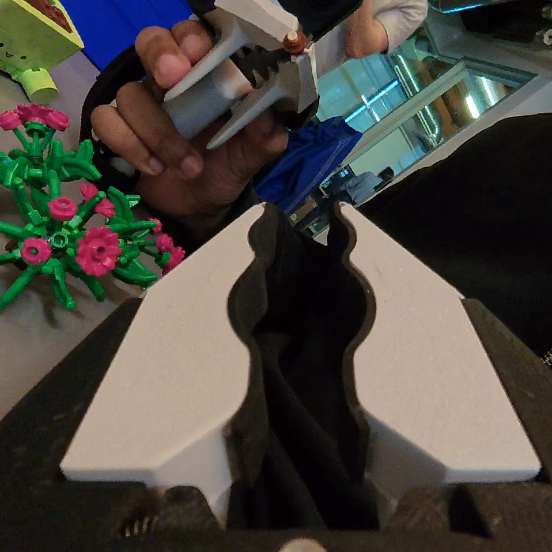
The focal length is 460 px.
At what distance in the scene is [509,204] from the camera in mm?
316

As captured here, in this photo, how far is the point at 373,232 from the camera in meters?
0.115

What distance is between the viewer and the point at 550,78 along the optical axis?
2.862 m

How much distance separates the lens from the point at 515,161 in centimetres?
33.5

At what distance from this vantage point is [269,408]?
0.276 metres

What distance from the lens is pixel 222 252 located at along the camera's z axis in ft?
0.358

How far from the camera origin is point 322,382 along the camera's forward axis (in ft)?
0.967

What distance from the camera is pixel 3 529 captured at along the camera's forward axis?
62 mm

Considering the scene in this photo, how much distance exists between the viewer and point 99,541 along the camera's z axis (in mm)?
59
